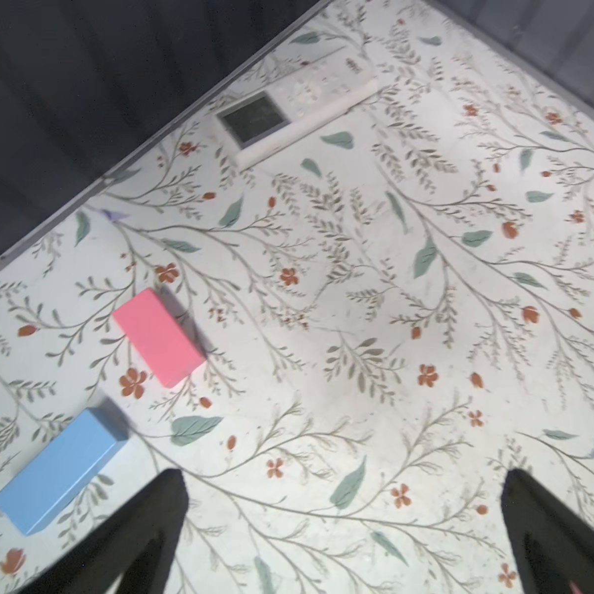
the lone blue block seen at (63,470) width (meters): 0.032
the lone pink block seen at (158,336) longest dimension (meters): 0.063
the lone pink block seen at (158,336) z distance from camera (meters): 0.222
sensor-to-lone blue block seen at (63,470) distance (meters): 0.193
